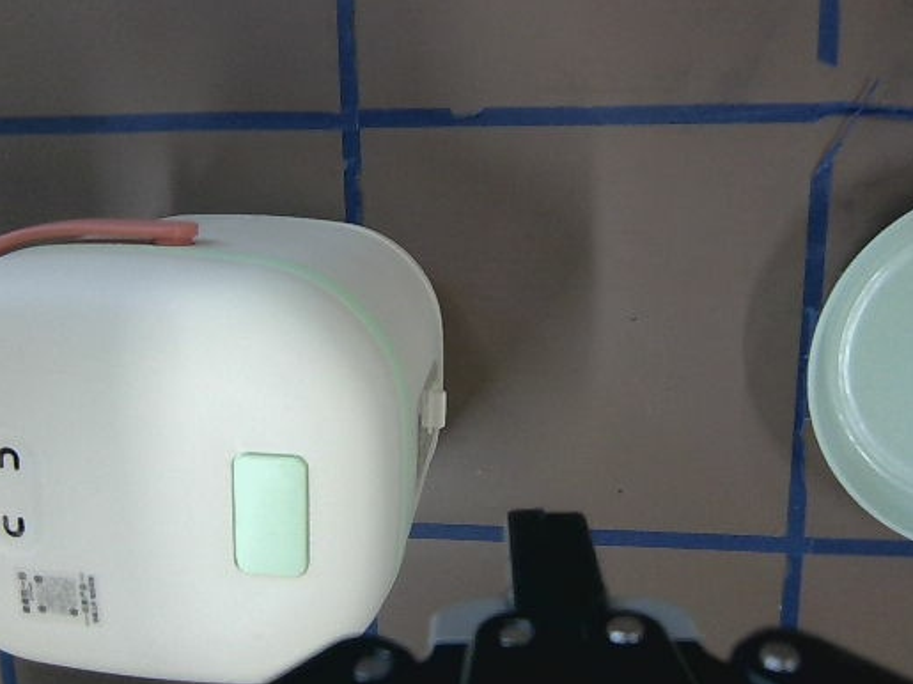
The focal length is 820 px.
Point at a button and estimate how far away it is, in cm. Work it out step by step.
Position in the image: (272, 482)
Endpoints: (234, 515), (307, 515)
Span in the image = 307 - 234 = 73 px
Real span: about 2.5 cm
Depth = focal length * real span / span in the image = 820 * 2.5 / 73 = 28.1 cm
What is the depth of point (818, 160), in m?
0.42
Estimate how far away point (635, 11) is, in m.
0.41
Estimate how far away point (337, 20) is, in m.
0.43
